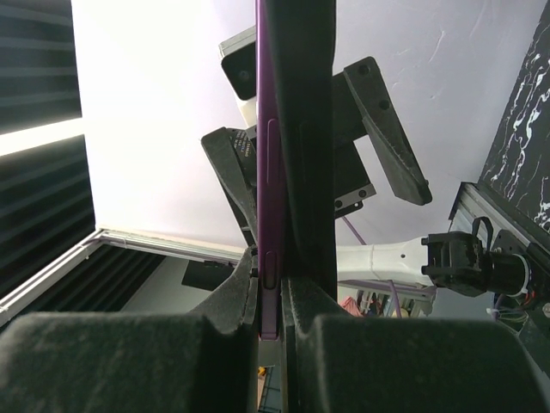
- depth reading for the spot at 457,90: 68.5 cm.
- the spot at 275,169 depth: 9.3 cm.
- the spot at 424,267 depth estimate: 49.8 cm.
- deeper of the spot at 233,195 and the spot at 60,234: The spot at 60,234.
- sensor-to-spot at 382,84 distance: 22.8 cm.
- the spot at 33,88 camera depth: 201.5 cm.
